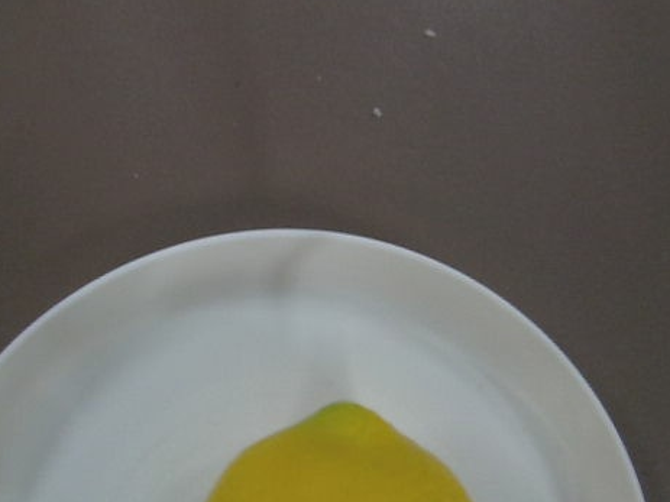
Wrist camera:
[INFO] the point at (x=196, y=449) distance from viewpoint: 173 millimeters
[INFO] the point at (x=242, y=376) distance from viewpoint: 176 millimeters
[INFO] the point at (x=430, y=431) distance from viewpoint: 182 millimeters
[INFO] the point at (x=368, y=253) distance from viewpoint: 174 millimeters
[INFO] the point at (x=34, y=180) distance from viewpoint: 178 millimeters
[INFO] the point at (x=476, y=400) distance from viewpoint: 182 millimeters
